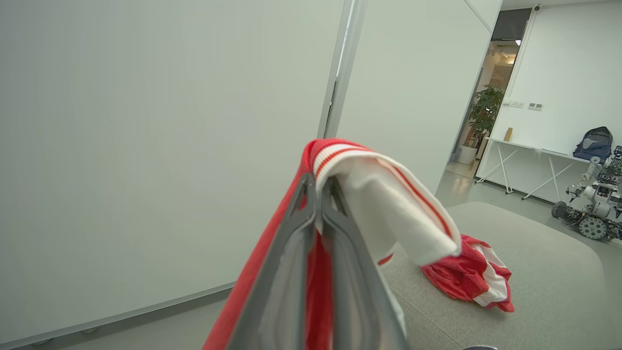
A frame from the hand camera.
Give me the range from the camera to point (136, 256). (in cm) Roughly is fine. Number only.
54

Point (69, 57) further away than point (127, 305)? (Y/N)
N

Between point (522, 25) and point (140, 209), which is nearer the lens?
point (140, 209)

